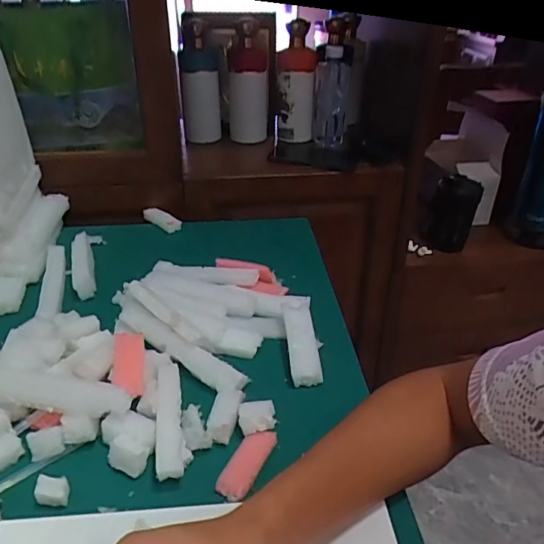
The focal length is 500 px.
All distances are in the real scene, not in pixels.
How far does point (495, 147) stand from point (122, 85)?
0.729 metres

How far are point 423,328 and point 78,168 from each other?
2.481ft

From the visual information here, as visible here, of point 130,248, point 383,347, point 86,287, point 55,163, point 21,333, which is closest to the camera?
point 21,333

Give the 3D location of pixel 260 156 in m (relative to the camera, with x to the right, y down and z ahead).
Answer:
(-0.020, -0.202, 0.878)

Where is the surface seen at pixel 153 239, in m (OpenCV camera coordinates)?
(-0.187, -0.052, 0.793)

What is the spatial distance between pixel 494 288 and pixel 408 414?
723 millimetres

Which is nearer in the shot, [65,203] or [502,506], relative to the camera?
[65,203]

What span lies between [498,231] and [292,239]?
1.742 ft

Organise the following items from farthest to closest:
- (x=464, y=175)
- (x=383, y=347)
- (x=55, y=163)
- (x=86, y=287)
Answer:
1. (x=383, y=347)
2. (x=464, y=175)
3. (x=55, y=163)
4. (x=86, y=287)

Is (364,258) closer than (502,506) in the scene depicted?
Yes

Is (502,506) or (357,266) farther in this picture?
(502,506)

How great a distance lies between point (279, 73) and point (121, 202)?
0.356 meters

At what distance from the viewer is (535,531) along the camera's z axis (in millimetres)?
1085

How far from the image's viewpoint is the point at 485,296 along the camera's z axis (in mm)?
1036

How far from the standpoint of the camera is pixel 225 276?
641 mm

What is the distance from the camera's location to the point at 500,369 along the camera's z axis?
363mm

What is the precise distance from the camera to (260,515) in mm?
307

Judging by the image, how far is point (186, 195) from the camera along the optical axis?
85.0 centimetres

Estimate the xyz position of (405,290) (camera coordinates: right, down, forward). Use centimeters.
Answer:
(26.9, 3.7, 100.7)

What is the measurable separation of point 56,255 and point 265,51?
484 mm

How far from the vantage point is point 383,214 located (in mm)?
951

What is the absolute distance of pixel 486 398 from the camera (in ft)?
1.209

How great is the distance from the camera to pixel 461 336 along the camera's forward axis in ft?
3.613
